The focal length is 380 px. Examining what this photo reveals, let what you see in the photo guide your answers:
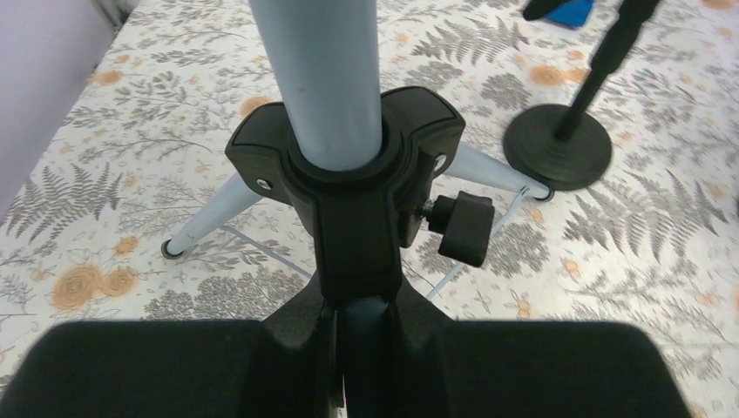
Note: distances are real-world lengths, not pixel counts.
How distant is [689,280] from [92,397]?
42.6cm

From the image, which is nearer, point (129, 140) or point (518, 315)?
point (518, 315)

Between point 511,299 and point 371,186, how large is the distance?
286 millimetres

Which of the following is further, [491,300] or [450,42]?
[450,42]

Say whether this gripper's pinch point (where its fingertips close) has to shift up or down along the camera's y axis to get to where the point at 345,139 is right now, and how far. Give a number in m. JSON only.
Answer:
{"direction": "up", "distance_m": 0.033}

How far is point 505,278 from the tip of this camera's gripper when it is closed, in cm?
22.7

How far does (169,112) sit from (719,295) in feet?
1.97

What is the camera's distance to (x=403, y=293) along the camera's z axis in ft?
0.33

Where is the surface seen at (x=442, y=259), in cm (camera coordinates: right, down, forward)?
(6.6, 4.3, 34.8)

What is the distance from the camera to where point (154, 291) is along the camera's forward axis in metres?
0.35

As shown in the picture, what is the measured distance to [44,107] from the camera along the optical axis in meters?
0.49

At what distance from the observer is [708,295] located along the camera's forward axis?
31.9 cm

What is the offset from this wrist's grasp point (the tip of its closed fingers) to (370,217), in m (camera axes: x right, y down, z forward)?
(0.002, -0.018, -0.070)

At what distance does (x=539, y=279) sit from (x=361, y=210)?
0.30m

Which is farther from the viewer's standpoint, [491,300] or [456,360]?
[491,300]

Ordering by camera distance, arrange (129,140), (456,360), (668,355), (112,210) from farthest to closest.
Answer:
(129,140)
(112,210)
(668,355)
(456,360)

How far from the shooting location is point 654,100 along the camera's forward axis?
1.417ft

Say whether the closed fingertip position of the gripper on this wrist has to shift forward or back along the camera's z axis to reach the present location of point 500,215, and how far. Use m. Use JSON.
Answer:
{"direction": "forward", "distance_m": 0.219}

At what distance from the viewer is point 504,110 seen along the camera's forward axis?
0.44 metres

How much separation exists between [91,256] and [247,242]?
157 millimetres

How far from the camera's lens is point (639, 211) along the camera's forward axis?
1.188 ft

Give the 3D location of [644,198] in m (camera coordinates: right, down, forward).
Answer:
(0.271, -0.014, 0.368)

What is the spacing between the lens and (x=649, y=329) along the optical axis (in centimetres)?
30.7

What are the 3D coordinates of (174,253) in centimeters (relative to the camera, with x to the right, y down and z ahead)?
(-18.7, 3.9, 35.5)

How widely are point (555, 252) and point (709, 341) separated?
132 mm

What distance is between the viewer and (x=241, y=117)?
45.1cm

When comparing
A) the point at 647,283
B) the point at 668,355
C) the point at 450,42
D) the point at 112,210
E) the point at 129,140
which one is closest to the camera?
the point at 668,355
